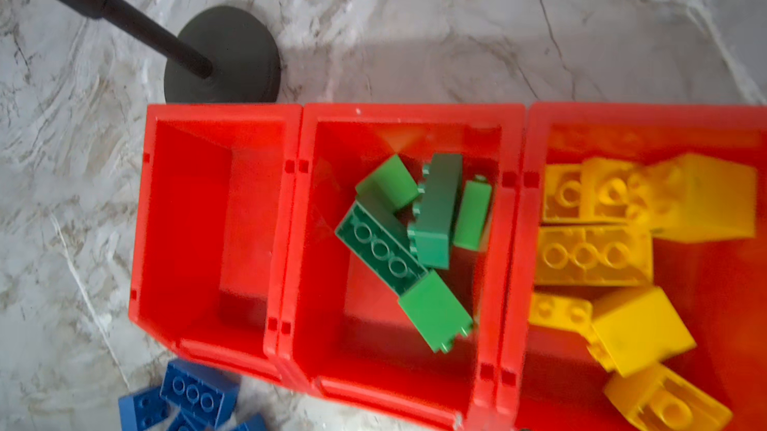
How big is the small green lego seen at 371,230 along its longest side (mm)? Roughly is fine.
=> That's around 63 millimeters.
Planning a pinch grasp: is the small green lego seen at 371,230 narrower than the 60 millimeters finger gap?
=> Yes
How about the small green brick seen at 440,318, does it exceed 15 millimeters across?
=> Yes
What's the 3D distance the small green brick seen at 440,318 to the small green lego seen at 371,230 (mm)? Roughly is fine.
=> They're about 69 millimeters apart.
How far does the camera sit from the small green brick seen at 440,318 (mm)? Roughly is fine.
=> It's 219 millimeters away.
